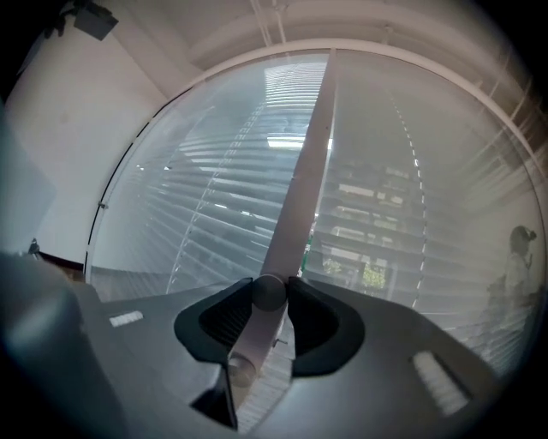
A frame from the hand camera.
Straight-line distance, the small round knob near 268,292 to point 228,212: 13 centimeters.
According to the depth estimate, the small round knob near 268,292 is 10 centimeters from the camera.
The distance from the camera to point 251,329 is 10 centimeters.
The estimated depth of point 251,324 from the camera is 10 centimeters.
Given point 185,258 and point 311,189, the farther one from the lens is point 185,258.
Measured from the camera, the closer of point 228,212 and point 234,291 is point 234,291.
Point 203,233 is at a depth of 19 centimeters.
